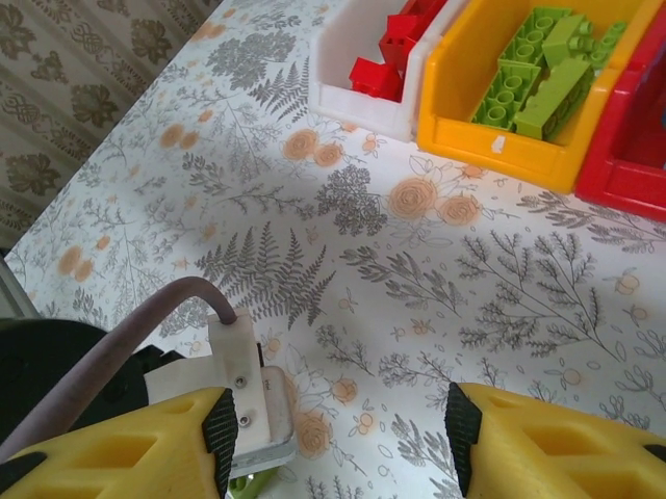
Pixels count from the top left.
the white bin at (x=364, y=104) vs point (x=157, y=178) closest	The white bin at (x=364, y=104)
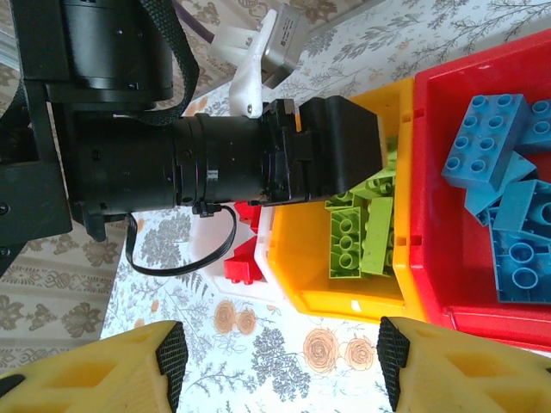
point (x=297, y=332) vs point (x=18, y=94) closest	Point (x=18, y=94)
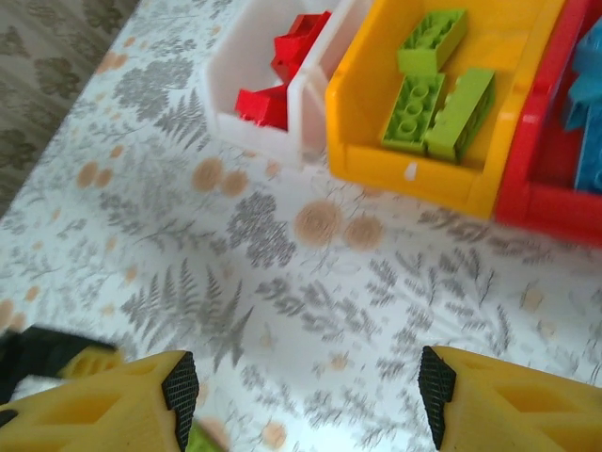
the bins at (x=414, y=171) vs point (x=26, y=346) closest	Point (x=26, y=346)
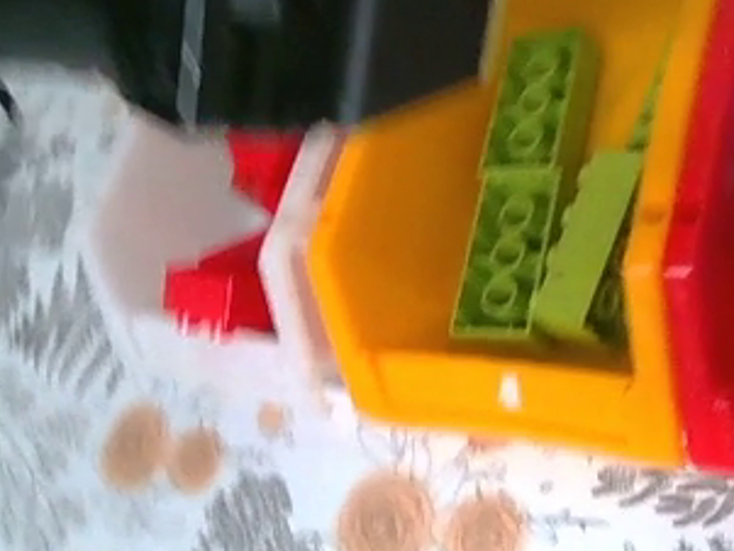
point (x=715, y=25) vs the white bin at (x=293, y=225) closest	Point (x=715, y=25)
